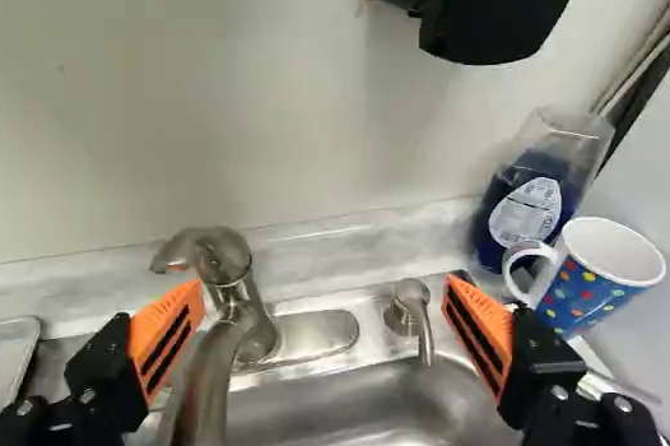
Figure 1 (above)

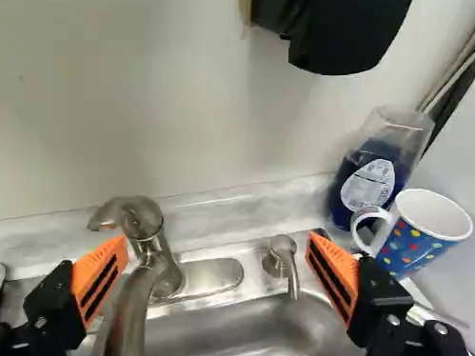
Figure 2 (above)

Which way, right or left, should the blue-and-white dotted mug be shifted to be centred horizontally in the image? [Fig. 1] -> left
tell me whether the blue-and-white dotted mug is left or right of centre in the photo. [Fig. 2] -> right
